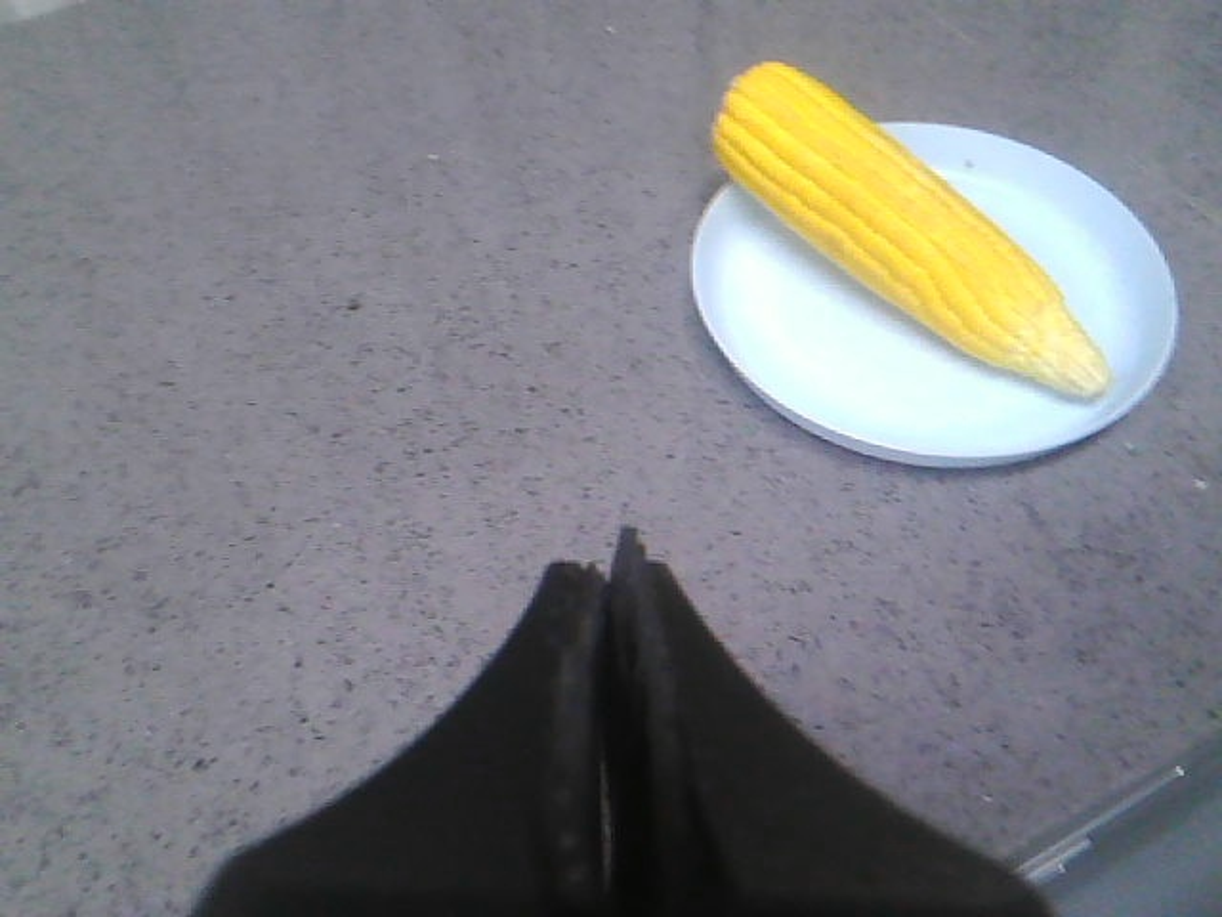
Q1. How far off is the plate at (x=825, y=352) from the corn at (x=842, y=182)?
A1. 6.5 cm

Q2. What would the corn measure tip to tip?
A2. 18.3 cm

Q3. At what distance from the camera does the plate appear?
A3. 37.2 cm

